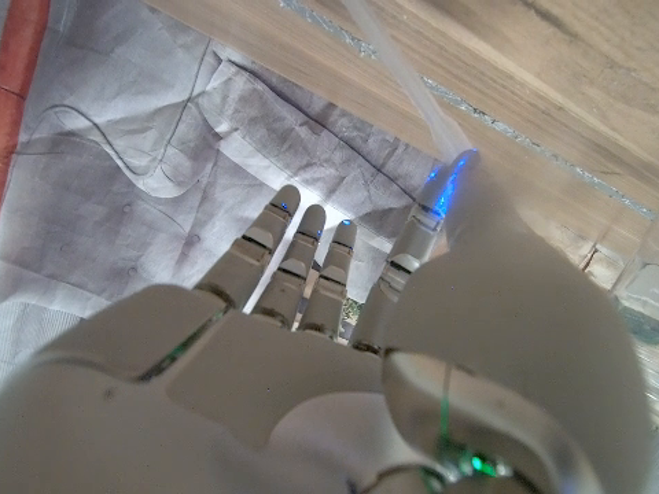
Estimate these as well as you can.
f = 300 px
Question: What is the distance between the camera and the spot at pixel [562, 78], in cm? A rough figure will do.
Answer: approximately 15 centimetres

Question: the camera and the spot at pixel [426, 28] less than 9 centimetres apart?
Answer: no

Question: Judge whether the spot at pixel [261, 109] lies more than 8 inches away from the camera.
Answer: yes

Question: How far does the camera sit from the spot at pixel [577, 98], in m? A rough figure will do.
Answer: approximately 0.16 metres

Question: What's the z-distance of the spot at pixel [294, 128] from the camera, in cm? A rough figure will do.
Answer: approximately 48 centimetres

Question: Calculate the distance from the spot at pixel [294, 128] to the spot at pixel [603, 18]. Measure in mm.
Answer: approximately 415 millimetres

